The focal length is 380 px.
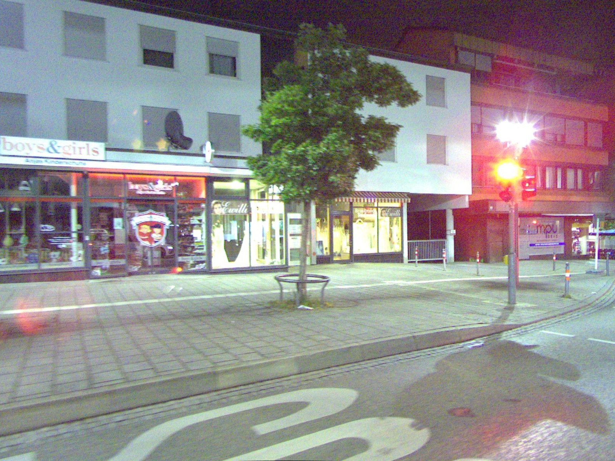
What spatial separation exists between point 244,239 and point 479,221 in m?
15.1

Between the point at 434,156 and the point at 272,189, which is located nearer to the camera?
the point at 272,189

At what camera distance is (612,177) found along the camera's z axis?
30.4 meters

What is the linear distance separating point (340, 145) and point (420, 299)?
13.3 feet

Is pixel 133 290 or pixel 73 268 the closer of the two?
pixel 133 290

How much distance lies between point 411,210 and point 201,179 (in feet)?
54.2

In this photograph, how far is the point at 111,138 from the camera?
13.5m

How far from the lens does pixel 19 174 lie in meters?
9.95

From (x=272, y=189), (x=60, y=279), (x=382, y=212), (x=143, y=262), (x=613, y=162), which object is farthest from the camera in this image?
(x=613, y=162)

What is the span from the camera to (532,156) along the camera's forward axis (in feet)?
81.7

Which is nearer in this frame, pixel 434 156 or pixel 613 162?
pixel 434 156

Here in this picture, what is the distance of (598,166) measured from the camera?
2817 cm

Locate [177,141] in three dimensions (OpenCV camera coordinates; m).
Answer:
(-4.16, -2.74, 11.89)

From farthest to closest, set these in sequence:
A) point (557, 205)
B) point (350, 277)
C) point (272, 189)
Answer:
point (557, 205) → point (350, 277) → point (272, 189)

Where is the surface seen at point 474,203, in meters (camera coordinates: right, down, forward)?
(8.93, -1.38, 20.85)

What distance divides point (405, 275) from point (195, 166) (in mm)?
7858

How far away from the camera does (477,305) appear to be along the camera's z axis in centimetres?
845

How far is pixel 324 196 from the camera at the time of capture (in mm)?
8077

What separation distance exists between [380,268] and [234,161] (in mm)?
7070

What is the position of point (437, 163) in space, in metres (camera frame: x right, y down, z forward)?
(6.77, -3.36, 20.21)

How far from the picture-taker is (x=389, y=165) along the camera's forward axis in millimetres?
18910

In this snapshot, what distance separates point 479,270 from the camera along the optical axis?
1619cm

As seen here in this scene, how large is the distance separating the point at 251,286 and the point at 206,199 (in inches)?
149
